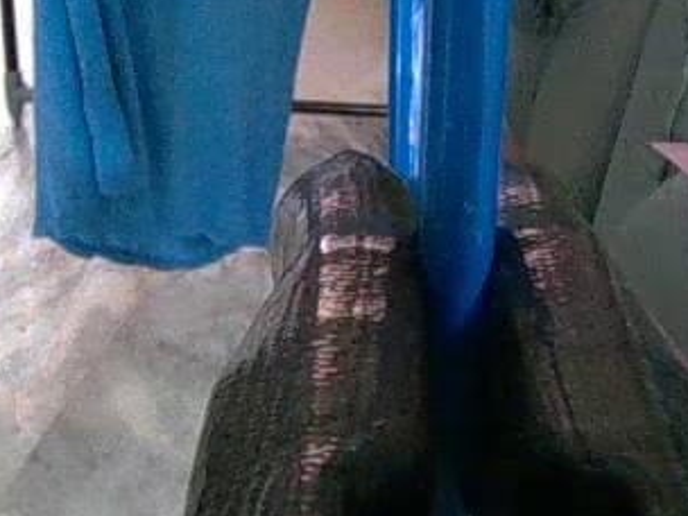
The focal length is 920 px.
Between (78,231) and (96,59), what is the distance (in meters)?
0.161

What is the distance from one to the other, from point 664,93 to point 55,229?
0.480 metres

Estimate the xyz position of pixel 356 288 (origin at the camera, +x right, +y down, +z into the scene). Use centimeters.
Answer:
(0.1, 0.2, 6.7)

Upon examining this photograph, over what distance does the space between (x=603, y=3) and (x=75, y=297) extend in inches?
25.54

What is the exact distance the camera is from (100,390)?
96.6 cm

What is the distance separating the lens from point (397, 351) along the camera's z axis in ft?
0.206

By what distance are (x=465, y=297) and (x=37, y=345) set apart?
99.1cm

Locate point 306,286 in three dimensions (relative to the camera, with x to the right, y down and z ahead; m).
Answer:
(-0.003, 0.002, 0.069)

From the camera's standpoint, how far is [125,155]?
63.9 cm

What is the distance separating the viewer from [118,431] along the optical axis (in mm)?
938

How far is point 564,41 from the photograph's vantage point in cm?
98.2

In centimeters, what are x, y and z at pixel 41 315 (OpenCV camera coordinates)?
(-33.2, 6.3, 102.4)

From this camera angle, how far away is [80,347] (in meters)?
1.000

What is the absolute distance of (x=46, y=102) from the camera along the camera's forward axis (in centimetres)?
60.8

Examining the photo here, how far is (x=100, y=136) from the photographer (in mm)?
620

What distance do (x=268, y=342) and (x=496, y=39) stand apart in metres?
0.027

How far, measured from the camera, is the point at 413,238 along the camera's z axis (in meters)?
0.074
